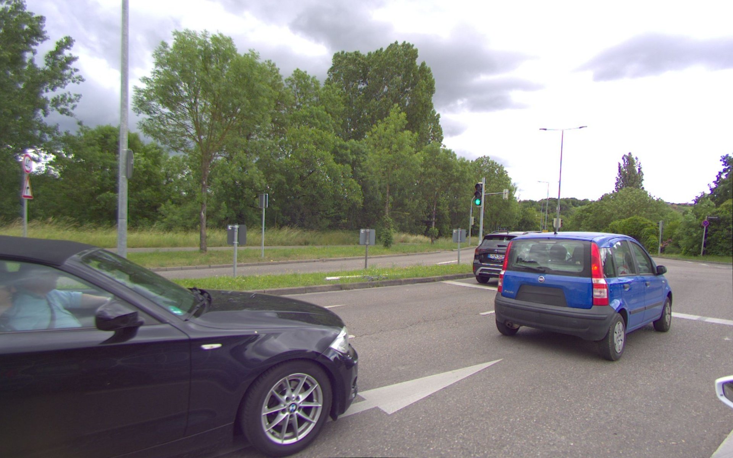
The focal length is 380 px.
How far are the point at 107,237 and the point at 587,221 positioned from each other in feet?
262

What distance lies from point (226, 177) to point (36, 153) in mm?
20505

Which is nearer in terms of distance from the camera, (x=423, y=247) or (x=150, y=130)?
(x=150, y=130)

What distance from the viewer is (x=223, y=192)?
92.4 ft

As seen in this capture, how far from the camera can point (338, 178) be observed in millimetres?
31574

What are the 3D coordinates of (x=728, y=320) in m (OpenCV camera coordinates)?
(6.46, 1.52, 6.76)

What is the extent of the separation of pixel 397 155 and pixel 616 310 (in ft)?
66.8

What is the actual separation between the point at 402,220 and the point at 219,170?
1652 inches

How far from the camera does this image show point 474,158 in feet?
170

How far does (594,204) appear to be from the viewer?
225 ft

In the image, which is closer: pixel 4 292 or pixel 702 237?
pixel 4 292

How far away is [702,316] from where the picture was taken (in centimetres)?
696

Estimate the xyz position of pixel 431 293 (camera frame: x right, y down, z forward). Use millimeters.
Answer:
(1494, 1413, 9006)

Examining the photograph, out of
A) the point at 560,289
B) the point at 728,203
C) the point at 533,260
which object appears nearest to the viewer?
the point at 560,289

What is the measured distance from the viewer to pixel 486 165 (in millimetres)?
50830

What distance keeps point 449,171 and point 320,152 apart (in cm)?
1166

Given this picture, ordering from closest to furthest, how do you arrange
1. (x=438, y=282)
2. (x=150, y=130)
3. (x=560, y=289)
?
(x=560, y=289), (x=438, y=282), (x=150, y=130)

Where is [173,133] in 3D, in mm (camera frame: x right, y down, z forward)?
(-9399, -4534, 18023)

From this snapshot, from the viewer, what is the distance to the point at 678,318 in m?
6.73

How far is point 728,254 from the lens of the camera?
25.0m

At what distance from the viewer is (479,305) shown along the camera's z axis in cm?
761

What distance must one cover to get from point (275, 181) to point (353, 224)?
10386 millimetres

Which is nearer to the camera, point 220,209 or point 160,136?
point 160,136
